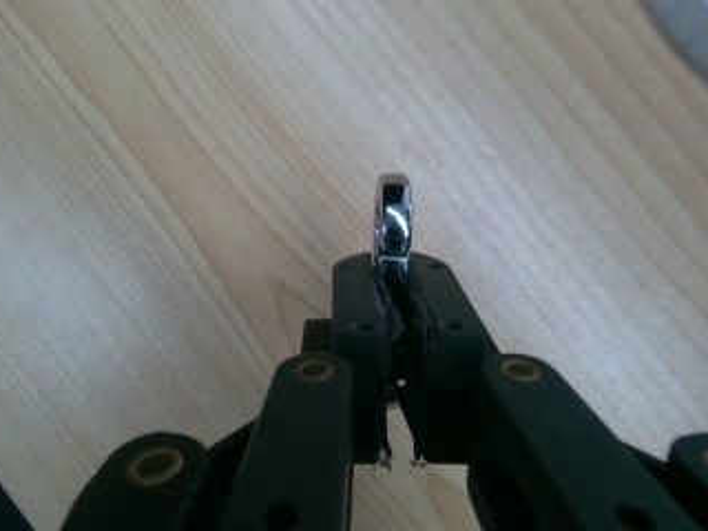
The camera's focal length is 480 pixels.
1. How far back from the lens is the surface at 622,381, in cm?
14.3
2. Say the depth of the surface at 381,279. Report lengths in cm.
10.1
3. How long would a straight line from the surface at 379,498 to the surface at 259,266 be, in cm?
7.7
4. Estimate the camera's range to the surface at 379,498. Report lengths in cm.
14.1
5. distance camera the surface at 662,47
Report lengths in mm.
147
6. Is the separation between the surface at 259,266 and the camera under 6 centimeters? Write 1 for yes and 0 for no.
0
